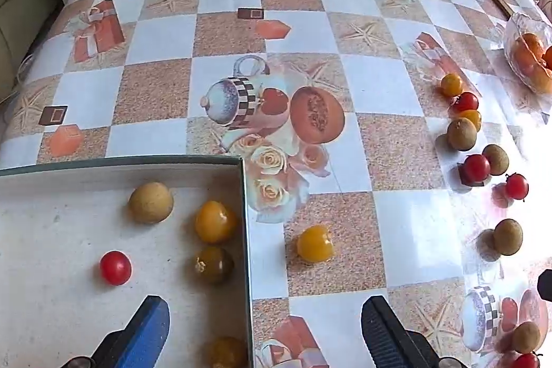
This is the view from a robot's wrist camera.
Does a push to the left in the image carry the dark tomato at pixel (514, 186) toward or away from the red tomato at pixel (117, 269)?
toward

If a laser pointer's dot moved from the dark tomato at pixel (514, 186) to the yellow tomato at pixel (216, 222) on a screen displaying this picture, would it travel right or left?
left

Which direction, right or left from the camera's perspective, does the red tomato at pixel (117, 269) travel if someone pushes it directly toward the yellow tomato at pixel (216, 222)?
right

